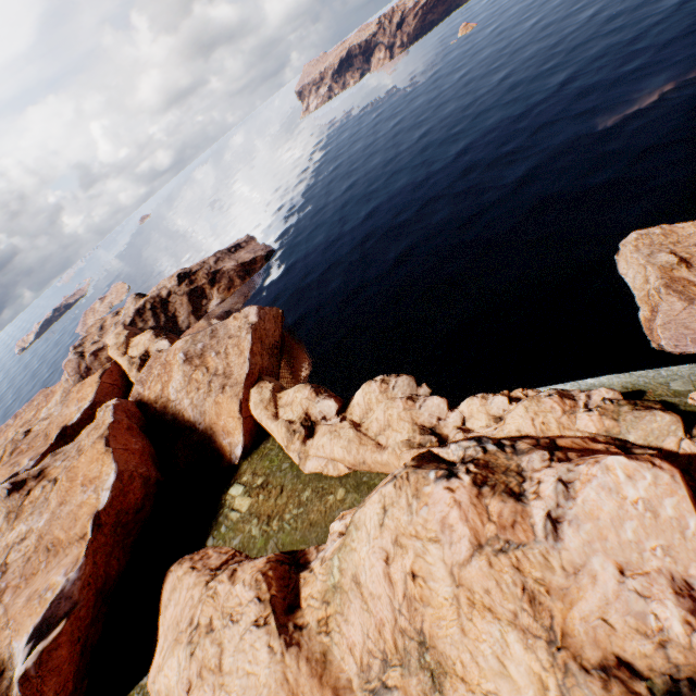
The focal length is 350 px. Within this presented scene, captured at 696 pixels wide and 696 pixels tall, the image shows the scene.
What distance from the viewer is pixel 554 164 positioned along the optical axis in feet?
157

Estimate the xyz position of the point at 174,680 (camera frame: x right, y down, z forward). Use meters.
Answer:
(-11.02, 21.11, 22.11)

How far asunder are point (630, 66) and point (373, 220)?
1744 inches

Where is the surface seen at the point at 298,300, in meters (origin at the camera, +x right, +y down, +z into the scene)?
(-8.76, -8.38, 61.62)

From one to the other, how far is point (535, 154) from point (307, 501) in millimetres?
56515

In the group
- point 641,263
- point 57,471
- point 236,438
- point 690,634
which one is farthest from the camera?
point 57,471

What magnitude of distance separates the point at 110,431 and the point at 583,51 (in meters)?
98.9

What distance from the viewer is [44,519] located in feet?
123

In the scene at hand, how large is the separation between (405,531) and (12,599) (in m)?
36.3

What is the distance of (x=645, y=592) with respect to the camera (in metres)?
14.9

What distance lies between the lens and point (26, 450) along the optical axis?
5956 centimetres

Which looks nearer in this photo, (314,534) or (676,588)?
(676,588)

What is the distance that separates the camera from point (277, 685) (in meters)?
19.0

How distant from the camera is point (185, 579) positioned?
27.8 meters

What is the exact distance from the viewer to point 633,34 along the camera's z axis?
5844 centimetres

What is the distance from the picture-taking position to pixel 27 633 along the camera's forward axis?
25.8 metres

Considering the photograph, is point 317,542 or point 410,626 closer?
point 410,626

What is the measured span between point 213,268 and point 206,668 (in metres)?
72.8

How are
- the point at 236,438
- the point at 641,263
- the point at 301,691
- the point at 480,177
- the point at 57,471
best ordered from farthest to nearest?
the point at 480,177 > the point at 57,471 > the point at 236,438 > the point at 641,263 > the point at 301,691

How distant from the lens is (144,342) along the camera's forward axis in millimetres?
68250

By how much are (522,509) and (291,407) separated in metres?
26.4

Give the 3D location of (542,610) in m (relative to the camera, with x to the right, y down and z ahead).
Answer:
(8.78, 11.87, 15.73)

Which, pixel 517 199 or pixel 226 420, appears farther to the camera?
pixel 517 199
